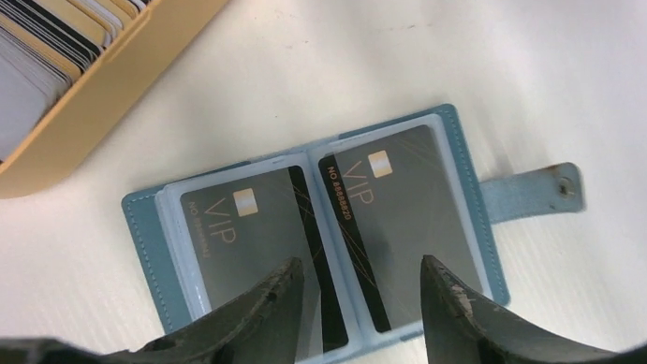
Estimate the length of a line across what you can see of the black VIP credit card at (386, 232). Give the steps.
Actual size ≈ 5.4 cm
Edge pixels: (347, 246), (457, 210)
Size in the image = √((457 - 347)² + (246 - 210)²) = 116 px
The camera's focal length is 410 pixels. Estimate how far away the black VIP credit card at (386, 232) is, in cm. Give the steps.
Distance from the camera = focal length · actual size / size in the image = 410 · 5.4 / 116 = 19.1 cm
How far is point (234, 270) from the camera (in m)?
0.18
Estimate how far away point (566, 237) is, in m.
0.21
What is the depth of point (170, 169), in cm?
18.4
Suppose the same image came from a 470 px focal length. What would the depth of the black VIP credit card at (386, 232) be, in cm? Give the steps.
Distance from the camera = focal length · actual size / size in the image = 470 · 5.4 / 116 = 21.9 cm
